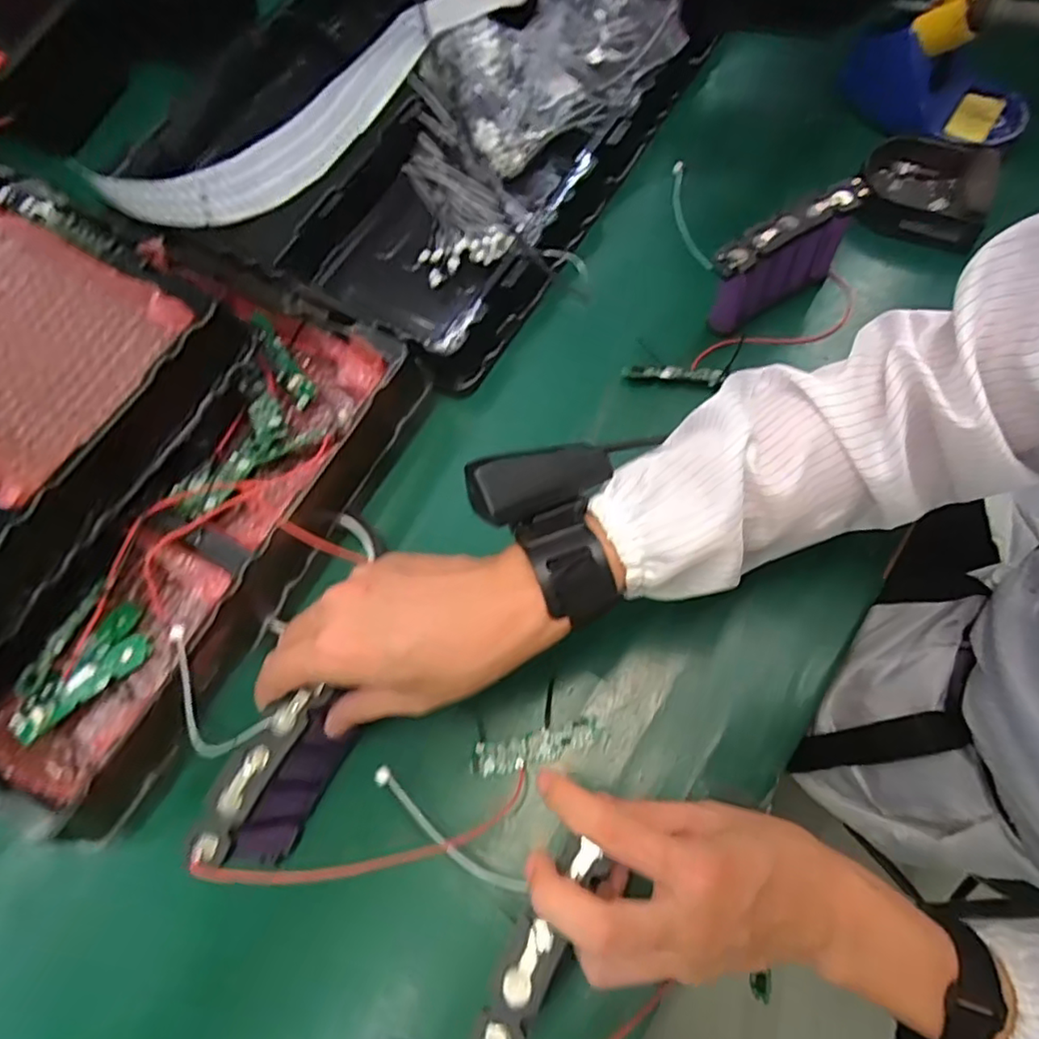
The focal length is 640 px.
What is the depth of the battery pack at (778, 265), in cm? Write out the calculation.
Edge pixels: (861, 175), (712, 332)
Physical size ≈ 15.5 cm
Size in pixels = √((861 − 712)² + (332 − 175)²) = 216 px
Distance = focal length × physical size / size in pixels = 640 × 15.5 / 216 = 45.9 cm
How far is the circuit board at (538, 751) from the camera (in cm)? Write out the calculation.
Edge pixels: (472, 763), (605, 733)
Physical size ≈ 8.2 cm
Size in pixels = √((605 − 472)² + (763 − 733)²) = 136 px
Distance = focal length × physical size / size in pixels = 640 × 8.2 / 136 = 38.6 cm
